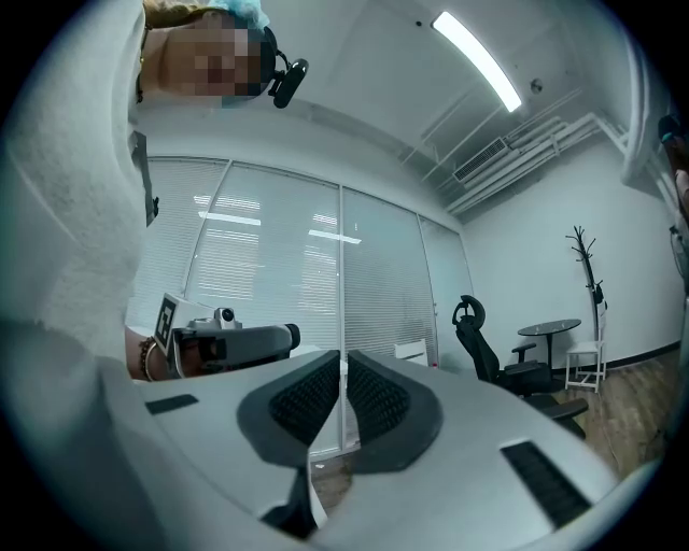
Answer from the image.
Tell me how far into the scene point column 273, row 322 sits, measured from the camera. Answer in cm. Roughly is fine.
98 cm
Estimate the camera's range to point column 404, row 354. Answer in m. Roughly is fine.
1.17 m
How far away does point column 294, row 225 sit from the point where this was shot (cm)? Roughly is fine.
124 cm
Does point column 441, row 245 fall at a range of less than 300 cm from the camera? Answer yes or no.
yes
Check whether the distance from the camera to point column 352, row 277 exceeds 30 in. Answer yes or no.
yes
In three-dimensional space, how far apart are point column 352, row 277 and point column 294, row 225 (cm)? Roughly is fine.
62 cm
